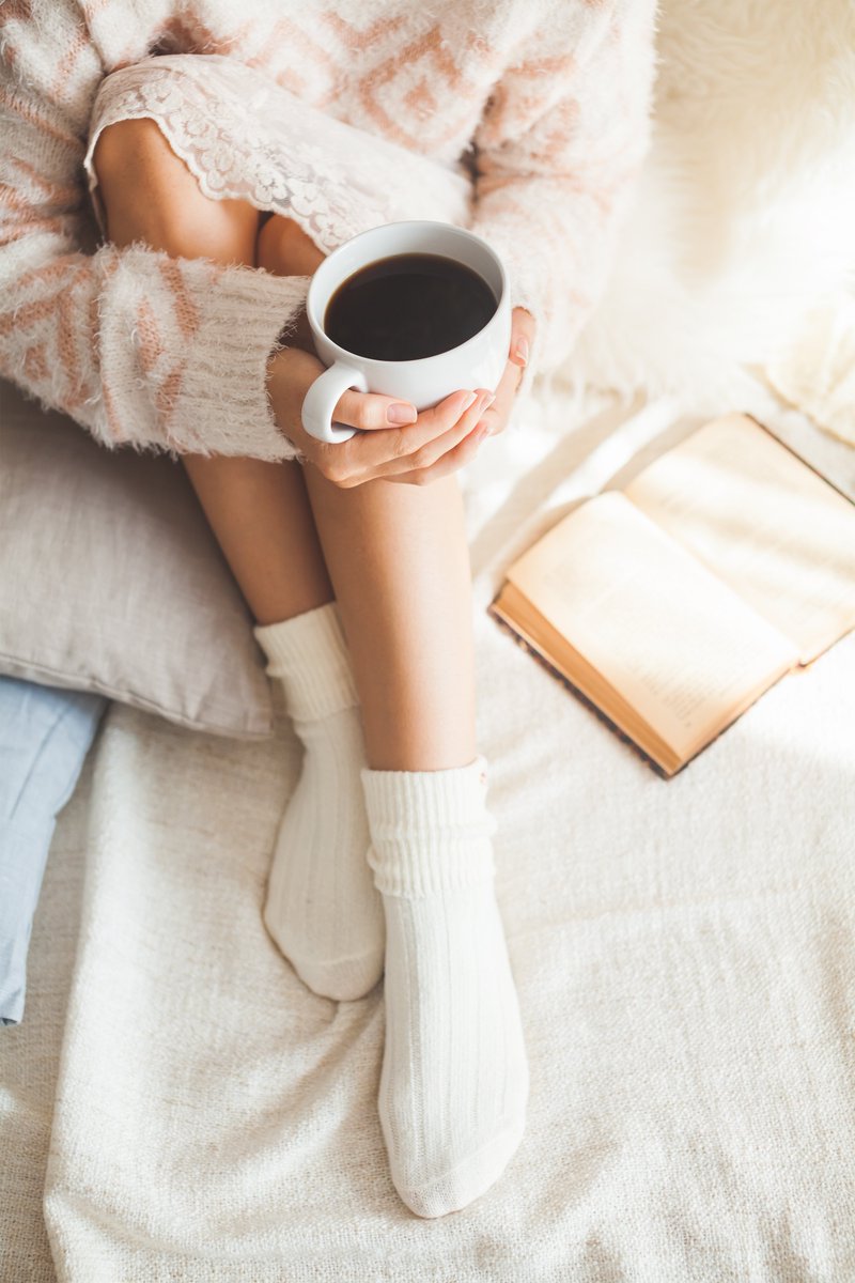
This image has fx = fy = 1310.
physical length of the black coffee in mug at column 408, row 307:
9 cm
nearer to lens (the black coffee in mug at column 408, row 307 / the white ribbed sock at column 442, row 990):
the black coffee in mug
the white mug at column 403, row 373 grip opening:
10 cm
the white ribbed sock at column 442, row 990 span across:
8 cm
the white mug at column 403, row 373 to the white ribbed sock at column 442, row 990 straight line:
39 cm
sensor-to-white mug at column 403, row 373 distance:
62 cm
